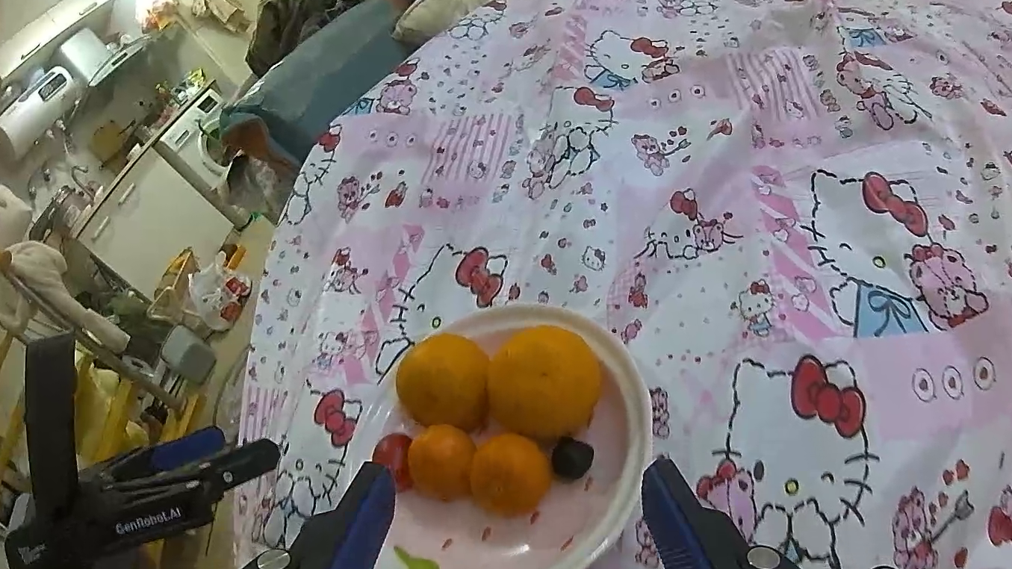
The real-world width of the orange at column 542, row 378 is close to 6.2 cm.
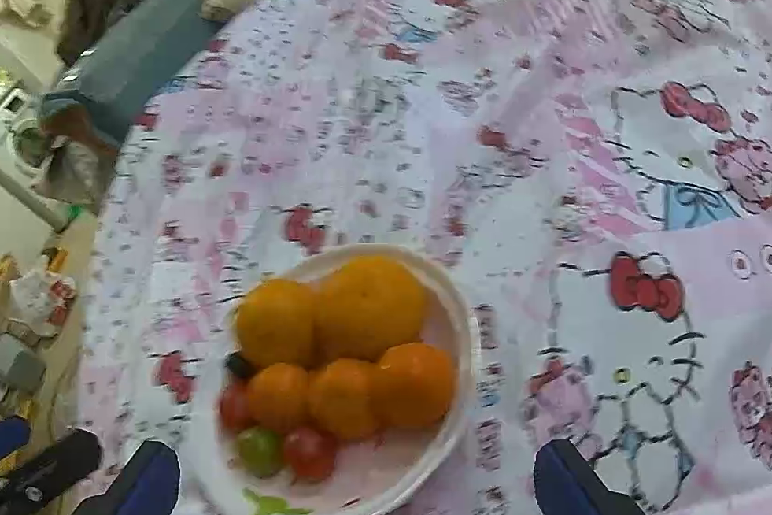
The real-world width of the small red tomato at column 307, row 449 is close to 3.0 cm.
